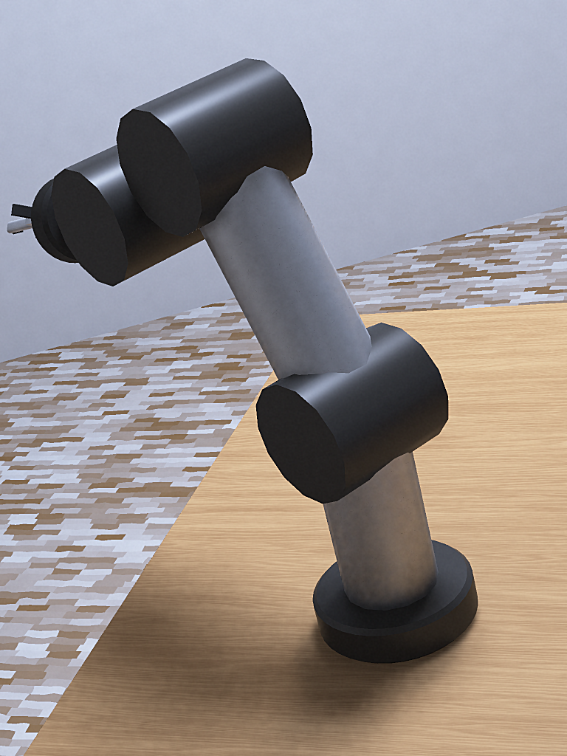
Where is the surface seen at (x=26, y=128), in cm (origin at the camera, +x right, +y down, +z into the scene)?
(-65.7, -63.6, 403.9)

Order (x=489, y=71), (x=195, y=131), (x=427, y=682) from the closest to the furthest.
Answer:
(x=195, y=131) → (x=427, y=682) → (x=489, y=71)

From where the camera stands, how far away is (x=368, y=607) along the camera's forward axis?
1.288 meters

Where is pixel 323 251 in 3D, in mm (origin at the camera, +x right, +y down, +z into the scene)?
(31, -98, 1220)

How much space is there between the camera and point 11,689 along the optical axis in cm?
294.0

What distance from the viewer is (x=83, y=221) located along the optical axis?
4.225 ft

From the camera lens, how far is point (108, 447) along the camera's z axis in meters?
3.715

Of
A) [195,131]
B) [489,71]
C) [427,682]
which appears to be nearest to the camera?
[195,131]

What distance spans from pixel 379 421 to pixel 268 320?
114mm

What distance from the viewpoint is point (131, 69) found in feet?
13.196

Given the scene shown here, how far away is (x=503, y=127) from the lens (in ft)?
13.983

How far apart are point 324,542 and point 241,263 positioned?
35.8 centimetres

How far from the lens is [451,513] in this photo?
145.3 centimetres

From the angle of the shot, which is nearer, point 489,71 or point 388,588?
point 388,588

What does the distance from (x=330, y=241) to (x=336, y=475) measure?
314.9 centimetres

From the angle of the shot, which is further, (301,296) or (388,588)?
(388,588)

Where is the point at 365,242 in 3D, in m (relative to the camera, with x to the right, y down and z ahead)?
(0.225, -0.371, 4.331)

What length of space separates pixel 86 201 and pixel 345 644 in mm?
415

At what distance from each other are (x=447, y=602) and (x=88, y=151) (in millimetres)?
2989

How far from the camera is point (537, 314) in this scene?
177.4cm

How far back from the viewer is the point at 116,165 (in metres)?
1.264

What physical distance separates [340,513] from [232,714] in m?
0.184
